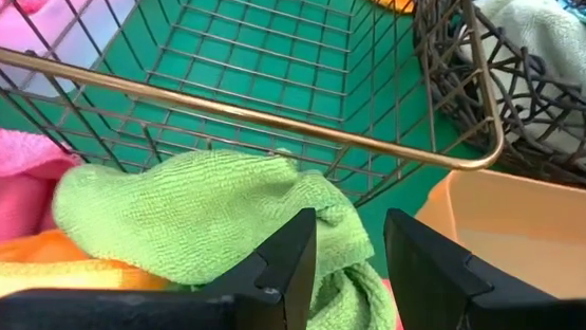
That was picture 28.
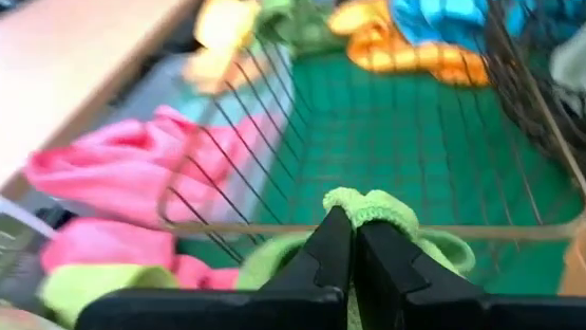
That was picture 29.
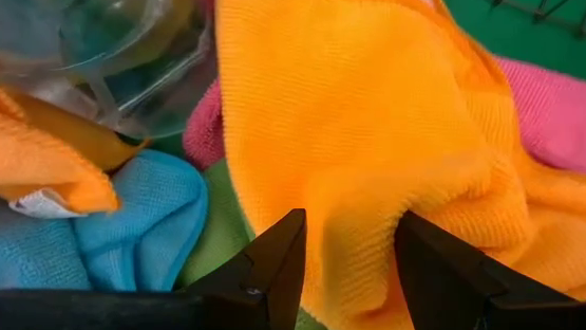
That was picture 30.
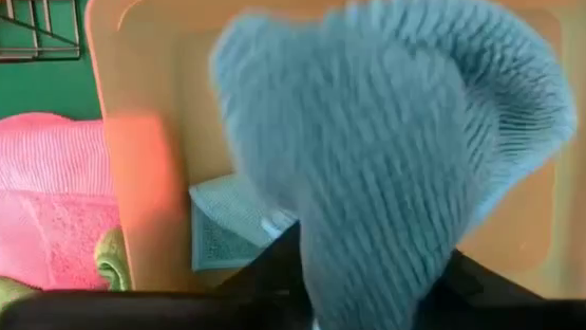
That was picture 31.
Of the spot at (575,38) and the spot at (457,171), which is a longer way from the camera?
the spot at (575,38)

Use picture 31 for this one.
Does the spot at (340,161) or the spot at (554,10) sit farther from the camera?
the spot at (554,10)

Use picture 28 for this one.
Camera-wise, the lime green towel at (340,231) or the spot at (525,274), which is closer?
the lime green towel at (340,231)

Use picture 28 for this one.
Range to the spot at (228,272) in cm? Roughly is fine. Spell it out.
seven centimetres

